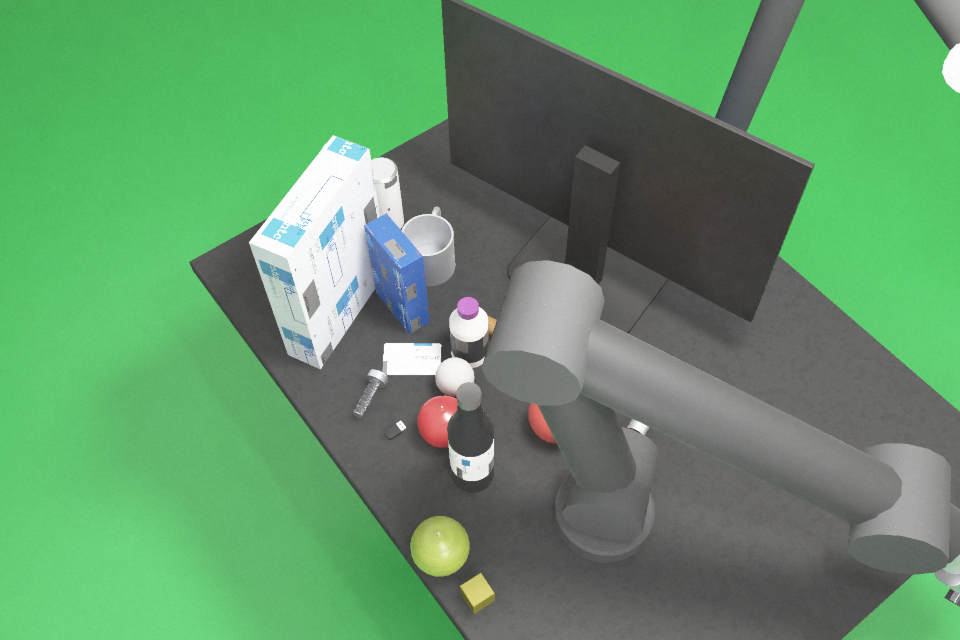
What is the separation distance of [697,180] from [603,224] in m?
0.18

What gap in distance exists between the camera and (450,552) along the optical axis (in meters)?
1.24

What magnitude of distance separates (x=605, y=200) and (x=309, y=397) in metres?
0.51

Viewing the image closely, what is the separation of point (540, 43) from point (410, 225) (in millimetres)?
394

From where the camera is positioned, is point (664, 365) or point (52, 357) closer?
point (664, 365)

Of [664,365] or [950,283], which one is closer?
[664,365]

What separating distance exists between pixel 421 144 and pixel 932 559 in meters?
1.05

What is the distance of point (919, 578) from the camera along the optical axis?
6.533 feet

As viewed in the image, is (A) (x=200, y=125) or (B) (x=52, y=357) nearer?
(B) (x=52, y=357)

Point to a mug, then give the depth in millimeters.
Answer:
(431, 241), 1576 millimeters

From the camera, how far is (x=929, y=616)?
1949 mm

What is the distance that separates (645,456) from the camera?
121.9cm

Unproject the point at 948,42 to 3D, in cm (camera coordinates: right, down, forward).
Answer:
(49.1, -29.1, 103.1)

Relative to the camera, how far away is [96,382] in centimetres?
226.8

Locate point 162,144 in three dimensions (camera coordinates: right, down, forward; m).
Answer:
(-0.862, -0.476, 2.669)

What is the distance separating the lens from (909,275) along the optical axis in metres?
2.40

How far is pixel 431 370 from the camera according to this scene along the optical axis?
1.46 metres

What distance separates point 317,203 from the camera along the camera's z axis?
1280 mm

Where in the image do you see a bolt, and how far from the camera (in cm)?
[370,391], 142.0 cm
